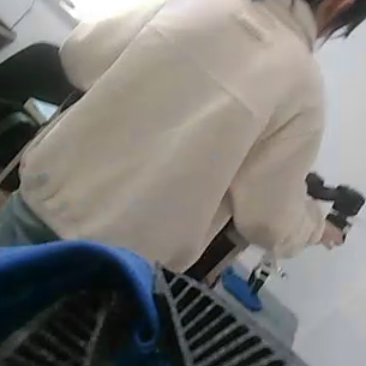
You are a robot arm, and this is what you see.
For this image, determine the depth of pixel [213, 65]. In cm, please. 88.1cm
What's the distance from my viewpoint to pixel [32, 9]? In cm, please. 228.5cm
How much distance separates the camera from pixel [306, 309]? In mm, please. 2030mm
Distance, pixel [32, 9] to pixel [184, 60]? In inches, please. 64.0in
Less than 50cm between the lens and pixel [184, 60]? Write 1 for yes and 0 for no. 0
